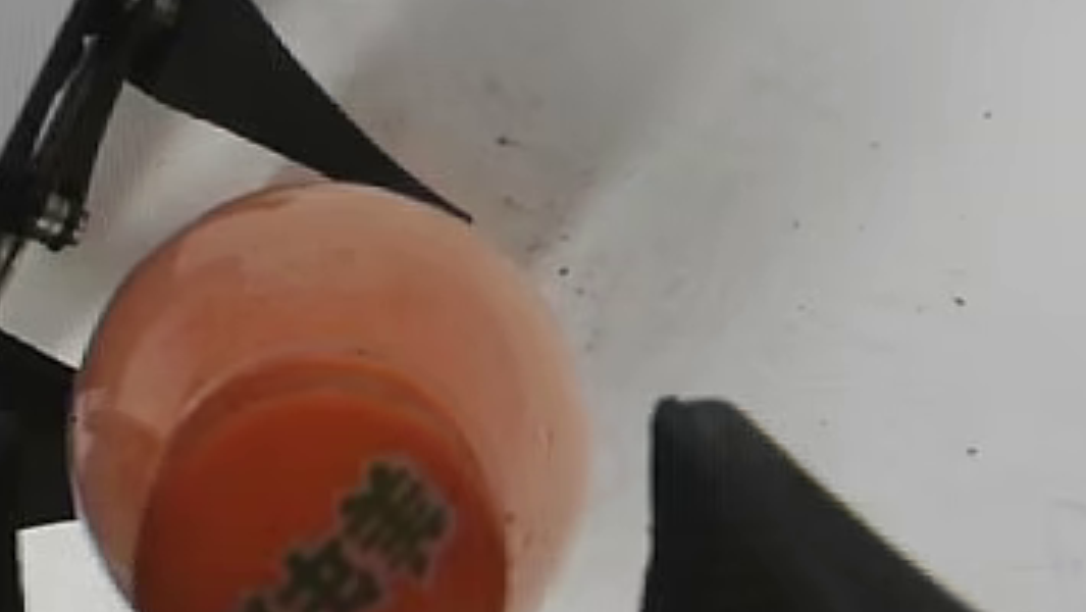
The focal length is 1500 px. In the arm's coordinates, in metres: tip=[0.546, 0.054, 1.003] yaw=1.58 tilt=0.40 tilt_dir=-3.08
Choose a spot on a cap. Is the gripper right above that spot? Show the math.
Cap: at (322, 576)
Spot straight below the gripper: (340, 524)
Offset right in the image ≈ -0.001 m
Offset up in the image ≈ -0.003 m
Image right, in the arm's axes = (cos(yaw), sin(yaw)) = (cos(1.58), sin(1.58)) = (-0.009, 1.000)
Image up, in the arm's axes = (-sin(yaw), cos(yaw)) = (-1.000, -0.009)
Move = offset right · image right + offset up · image up = -0.001 · (-0.009, 1.000) + (-0.003) · (-1.000, -0.009) = (0.003, -0.001) m
Goal = tip + move = (0.546, 0.054) + (0.003, -0.001) = (0.549, 0.053) m
Length of the move = √(0.003² + (-0.001)²) = 0.003 m
Lined up (within 0.02 m)? 0.003 < 0.02, so yes
